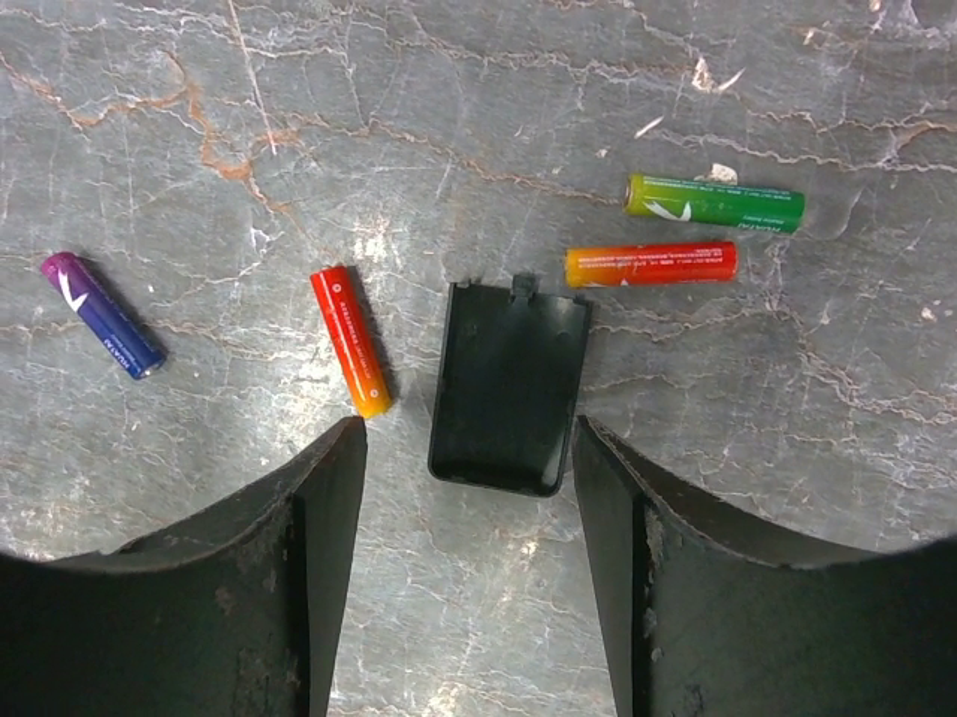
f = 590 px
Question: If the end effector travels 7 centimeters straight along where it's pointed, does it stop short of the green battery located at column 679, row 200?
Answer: No.

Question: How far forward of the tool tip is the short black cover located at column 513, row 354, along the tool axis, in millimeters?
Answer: It's 24 millimeters.

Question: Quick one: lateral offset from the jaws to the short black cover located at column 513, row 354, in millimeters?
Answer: 13 millimeters right to line up with the short black cover located at column 513, row 354.

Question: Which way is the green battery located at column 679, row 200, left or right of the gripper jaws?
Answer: From what I can see, right.

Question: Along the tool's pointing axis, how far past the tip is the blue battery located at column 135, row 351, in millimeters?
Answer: That'd be 31 millimeters.

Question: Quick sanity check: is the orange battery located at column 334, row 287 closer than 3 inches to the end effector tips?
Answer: Yes.

